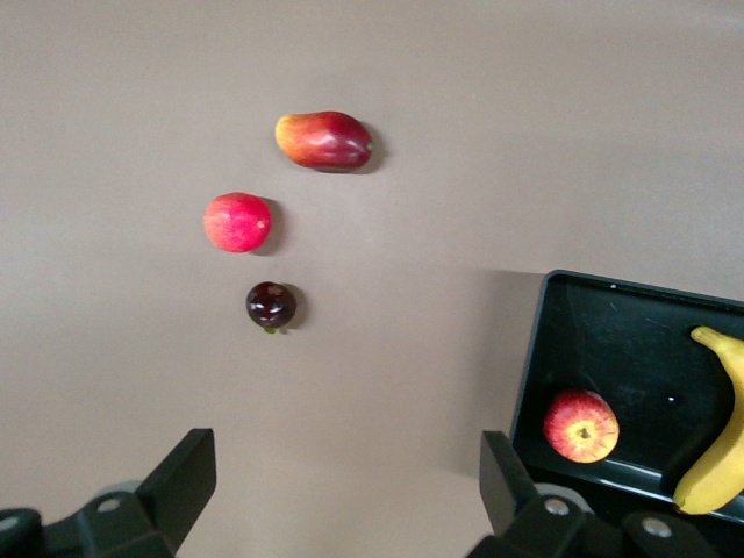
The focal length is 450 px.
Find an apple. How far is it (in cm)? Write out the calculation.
Location: (580, 427)
Endpoints: (556, 451), (605, 402)
Apparent span = sqrt((605 - 556)^2 + (451 - 402)^2) = 69 px
True span: about 7.0 cm
Depth = focal length * true span / apparent span = 450 * 7.0 / 69 = 45.7 cm
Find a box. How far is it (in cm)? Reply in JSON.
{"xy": [545, 350], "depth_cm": 50.8}
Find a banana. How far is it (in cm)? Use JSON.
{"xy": [715, 446], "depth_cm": 45.3}
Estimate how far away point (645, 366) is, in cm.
48.1
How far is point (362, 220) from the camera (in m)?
0.557
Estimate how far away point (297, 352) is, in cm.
59.7
